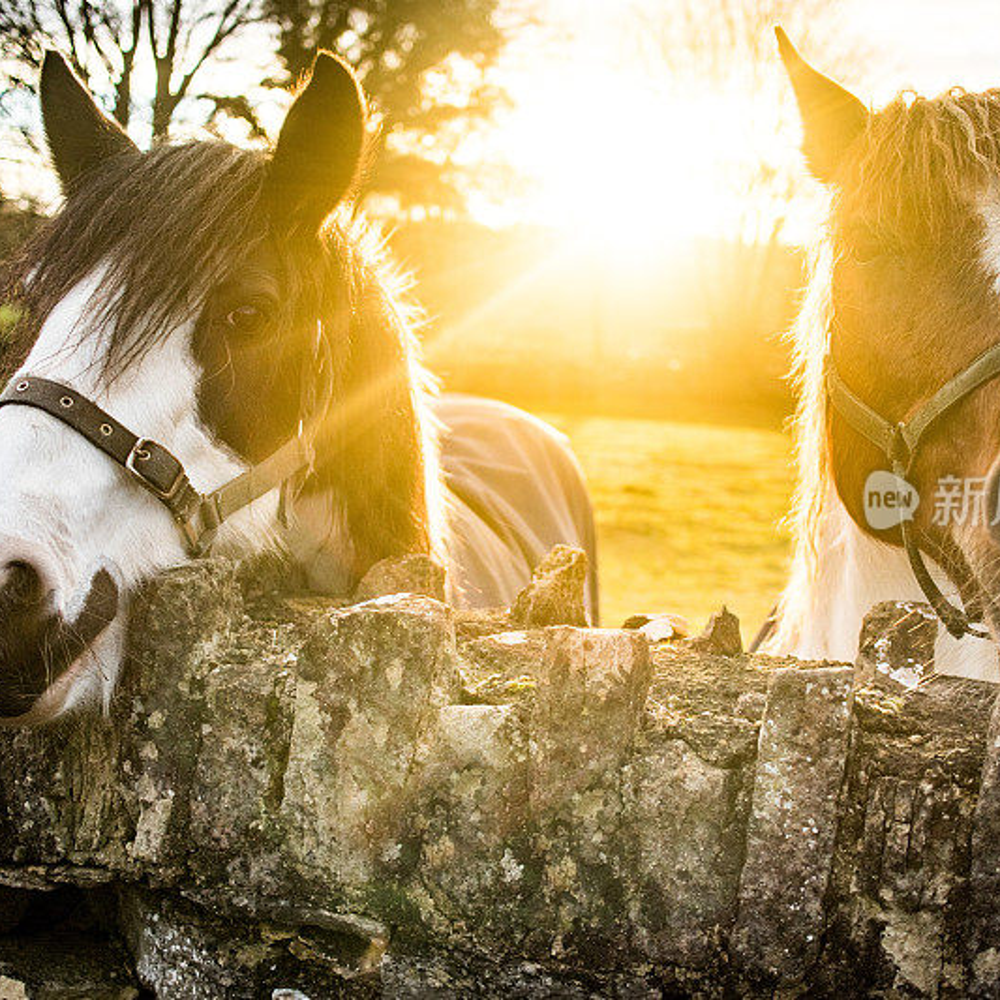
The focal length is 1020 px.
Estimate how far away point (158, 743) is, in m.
1.251
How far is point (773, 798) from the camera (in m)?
1.089
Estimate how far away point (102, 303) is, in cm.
162.0
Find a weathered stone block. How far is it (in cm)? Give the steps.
Pixel: (586, 781)
Endpoints: (578, 954), (590, 631)
Size in pixels = √((590 - 578)² + (954 - 631)²) = 323 px
True size ≈ 36.0 cm
Distance = focal length × true size / size in pixels = 1020 × 36.0 / 323 = 113.7 cm
